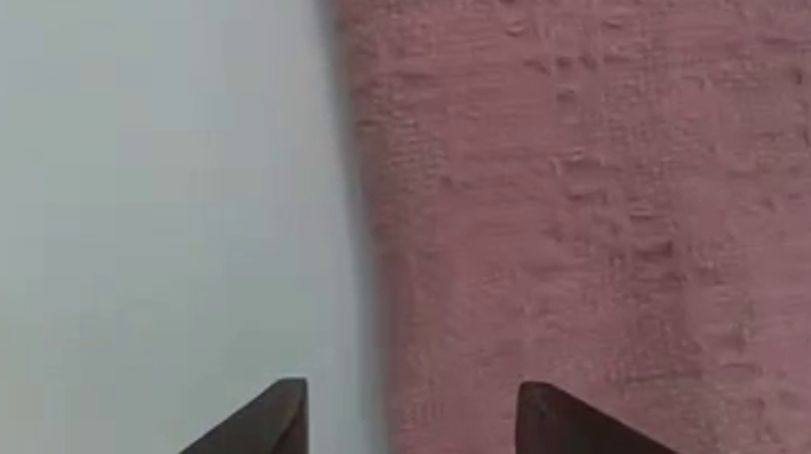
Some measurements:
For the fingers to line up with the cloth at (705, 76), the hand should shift 7.1 cm to the right.
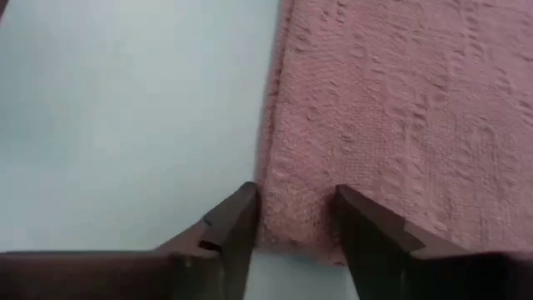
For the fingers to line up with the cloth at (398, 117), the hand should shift 5.1 cm to the right.
